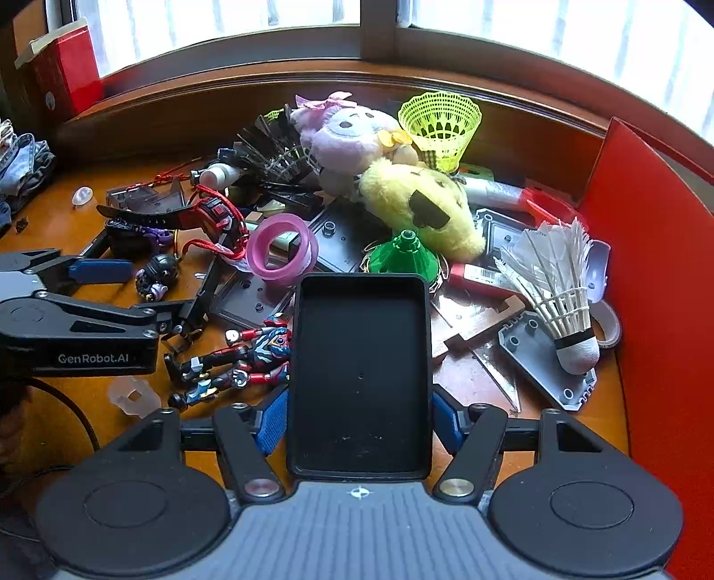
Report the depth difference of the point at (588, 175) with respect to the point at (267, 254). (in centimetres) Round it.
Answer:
Relative to the point at (267, 254), the point at (588, 175) is further back by 6 centimetres.
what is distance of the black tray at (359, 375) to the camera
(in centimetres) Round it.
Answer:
The distance between the lens and the black tray at (359, 375) is 13 centimetres.
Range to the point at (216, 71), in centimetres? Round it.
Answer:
Seen from the camera, the point at (216, 71) lies at a depth of 34 centimetres.
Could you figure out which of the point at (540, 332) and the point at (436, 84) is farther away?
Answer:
As for the point at (540, 332) and the point at (436, 84), the farther away is the point at (436, 84).
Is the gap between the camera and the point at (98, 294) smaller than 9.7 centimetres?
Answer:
no
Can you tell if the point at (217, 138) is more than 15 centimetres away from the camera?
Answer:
yes
